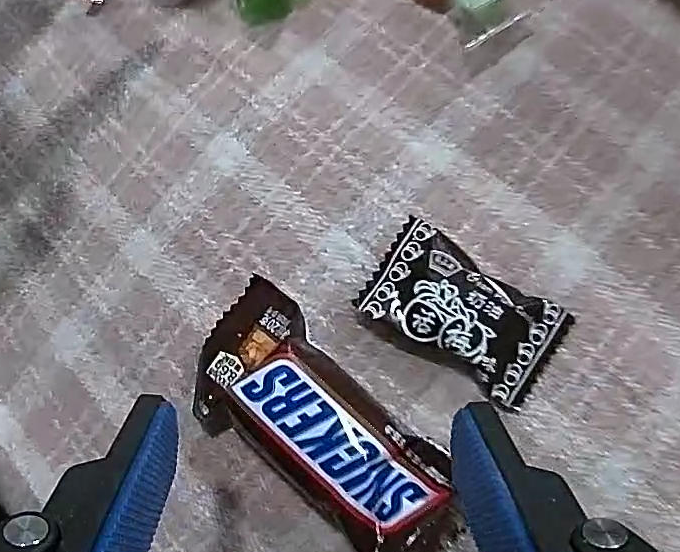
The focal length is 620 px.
- camera-nearest of pixel 414,103 and the black patterned sweet packet at 461,314: the black patterned sweet packet at 461,314
- camera-nearest of pixel 318,96 and pixel 433,300: pixel 433,300
- camera-nearest of pixel 252,482 and pixel 73,87: pixel 252,482
- camera-nearest of pixel 470,443 and pixel 41,9: pixel 470,443
- Euclidean the black patterned sweet packet at 461,314–pixel 414,103: 66 mm
- pixel 252,482 distance from pixel 470,443: 80 mm
- true distance pixel 433,300 to pixel 41,9: 198 mm
